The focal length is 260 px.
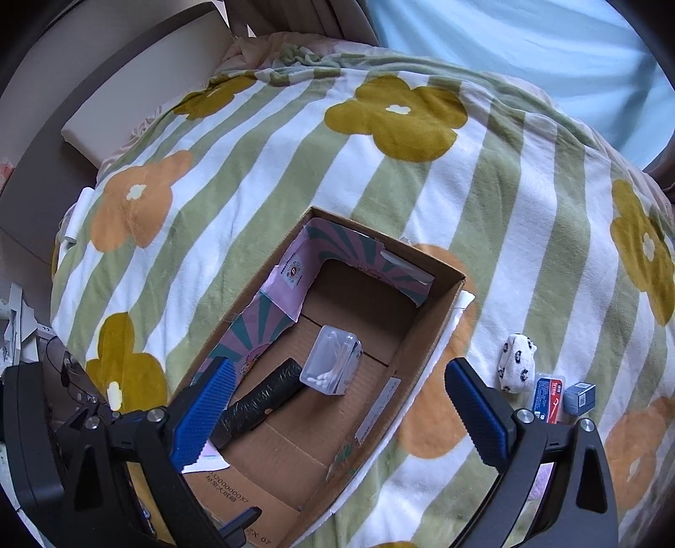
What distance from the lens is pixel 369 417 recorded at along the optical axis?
0.204m

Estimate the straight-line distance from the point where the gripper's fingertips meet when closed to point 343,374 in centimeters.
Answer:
9.8

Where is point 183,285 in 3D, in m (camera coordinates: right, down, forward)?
(-0.231, -0.002, 0.335)

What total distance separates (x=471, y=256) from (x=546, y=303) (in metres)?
0.124

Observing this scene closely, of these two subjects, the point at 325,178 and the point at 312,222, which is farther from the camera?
the point at 325,178

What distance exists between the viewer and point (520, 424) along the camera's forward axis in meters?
0.060

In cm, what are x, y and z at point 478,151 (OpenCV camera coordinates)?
(21.2, -20.4, 30.6)

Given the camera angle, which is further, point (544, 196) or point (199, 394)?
point (544, 196)

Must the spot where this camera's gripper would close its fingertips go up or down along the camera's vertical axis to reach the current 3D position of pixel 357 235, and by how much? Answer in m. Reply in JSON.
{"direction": "up", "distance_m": 0.085}

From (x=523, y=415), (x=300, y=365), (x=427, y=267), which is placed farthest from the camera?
(x=300, y=365)

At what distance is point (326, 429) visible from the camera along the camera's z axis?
0.832 ft

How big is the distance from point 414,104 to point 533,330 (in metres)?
0.432

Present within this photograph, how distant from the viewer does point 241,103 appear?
0.486 m

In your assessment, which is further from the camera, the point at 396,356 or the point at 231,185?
the point at 231,185

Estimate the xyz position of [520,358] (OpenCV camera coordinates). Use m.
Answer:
(0.201, 0.079, 0.222)

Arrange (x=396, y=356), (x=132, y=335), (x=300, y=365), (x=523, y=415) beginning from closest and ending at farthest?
(x=523, y=415) → (x=396, y=356) → (x=300, y=365) → (x=132, y=335)

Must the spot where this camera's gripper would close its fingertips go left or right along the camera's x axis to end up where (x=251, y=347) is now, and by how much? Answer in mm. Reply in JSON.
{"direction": "left", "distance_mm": 95}

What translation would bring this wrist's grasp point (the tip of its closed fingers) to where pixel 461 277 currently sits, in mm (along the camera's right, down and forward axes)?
(104, -44, 72)

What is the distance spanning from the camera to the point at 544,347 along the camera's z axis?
0.241m

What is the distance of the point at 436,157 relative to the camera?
321 mm

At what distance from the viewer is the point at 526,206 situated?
0.894 ft

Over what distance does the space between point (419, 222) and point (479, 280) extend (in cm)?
10.7

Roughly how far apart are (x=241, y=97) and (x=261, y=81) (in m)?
0.082

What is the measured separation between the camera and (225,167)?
1.290 ft

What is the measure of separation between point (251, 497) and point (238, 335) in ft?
0.596

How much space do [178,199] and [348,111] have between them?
33.7 cm

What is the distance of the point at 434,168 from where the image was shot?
32.2 centimetres
